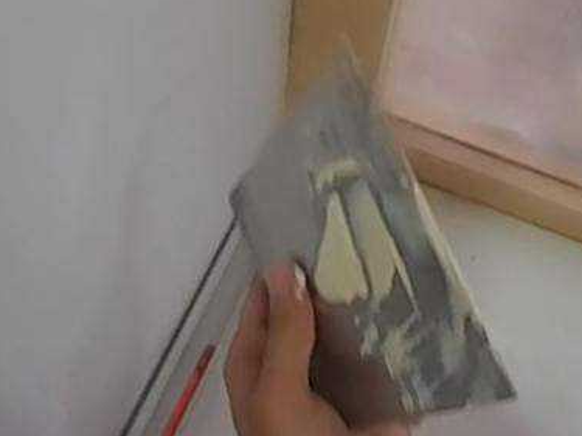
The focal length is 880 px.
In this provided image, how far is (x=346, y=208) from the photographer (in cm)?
34.0

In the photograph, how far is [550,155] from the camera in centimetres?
78.5

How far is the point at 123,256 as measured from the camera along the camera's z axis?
54.4cm

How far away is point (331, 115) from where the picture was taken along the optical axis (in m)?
0.341

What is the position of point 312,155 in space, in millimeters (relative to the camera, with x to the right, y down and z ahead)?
(9, -25, 353)

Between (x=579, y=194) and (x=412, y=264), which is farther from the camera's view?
(x=579, y=194)

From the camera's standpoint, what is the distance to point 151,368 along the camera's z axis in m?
0.731

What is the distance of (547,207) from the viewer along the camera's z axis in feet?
2.661

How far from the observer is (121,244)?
541 millimetres

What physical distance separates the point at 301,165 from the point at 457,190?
0.493m

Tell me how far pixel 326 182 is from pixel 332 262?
3.2 centimetres

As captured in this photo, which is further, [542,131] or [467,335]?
[542,131]

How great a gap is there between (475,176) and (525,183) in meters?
0.046

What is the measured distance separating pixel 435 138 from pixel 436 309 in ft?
1.686

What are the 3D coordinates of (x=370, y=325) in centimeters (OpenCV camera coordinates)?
(3.0, 4.1, 33.7)

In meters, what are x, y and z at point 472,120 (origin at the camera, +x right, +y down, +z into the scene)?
(0.166, -0.089, 0.797)

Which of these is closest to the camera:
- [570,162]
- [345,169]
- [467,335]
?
[467,335]

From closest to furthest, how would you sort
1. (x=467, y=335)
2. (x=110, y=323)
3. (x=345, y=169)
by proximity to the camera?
(x=467, y=335) < (x=345, y=169) < (x=110, y=323)

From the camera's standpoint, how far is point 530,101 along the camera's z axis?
0.810m

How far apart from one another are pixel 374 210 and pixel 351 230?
1.5cm

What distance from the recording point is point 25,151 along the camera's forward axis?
0.557m

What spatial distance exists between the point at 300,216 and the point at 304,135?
0.112 ft

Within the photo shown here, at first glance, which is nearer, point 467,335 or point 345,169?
point 467,335
